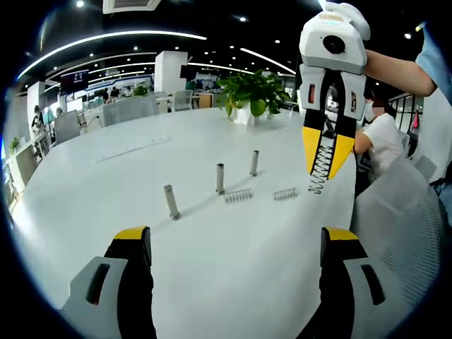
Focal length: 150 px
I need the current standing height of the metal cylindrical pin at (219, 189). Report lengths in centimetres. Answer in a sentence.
As it sits, the metal cylindrical pin at (219, 189) is 5.6 cm tall.
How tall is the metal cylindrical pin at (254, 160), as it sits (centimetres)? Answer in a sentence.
The metal cylindrical pin at (254, 160) stands 4.7 cm high.
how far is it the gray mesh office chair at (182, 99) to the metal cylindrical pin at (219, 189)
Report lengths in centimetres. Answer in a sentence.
The straight-line distance between the gray mesh office chair at (182, 99) and the metal cylindrical pin at (219, 189) is 319.9 cm.
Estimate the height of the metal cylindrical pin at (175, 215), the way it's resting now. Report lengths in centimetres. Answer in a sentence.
The metal cylindrical pin at (175, 215) stands 5.8 cm high.
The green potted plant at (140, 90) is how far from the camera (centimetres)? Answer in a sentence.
Relative to the camera, the green potted plant at (140, 90) sits at a depth of 240.9 cm.
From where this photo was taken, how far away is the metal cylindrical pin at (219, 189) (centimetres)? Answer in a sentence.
The range from the camera to the metal cylindrical pin at (219, 189) is 26.6 cm.
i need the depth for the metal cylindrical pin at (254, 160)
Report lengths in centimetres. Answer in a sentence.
The metal cylindrical pin at (254, 160) appears at a camera distance of 31.5 cm.
